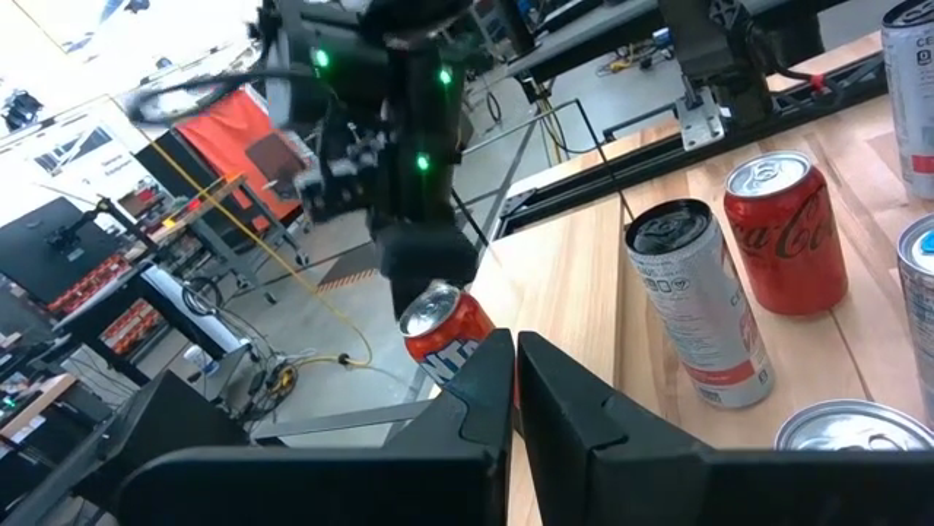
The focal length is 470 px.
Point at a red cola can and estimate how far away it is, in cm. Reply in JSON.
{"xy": [777, 202], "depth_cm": 32.2}
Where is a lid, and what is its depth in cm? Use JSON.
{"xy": [777, 170], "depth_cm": 33.4}
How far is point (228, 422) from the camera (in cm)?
248.6
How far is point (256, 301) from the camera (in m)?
4.539
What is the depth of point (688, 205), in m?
0.305
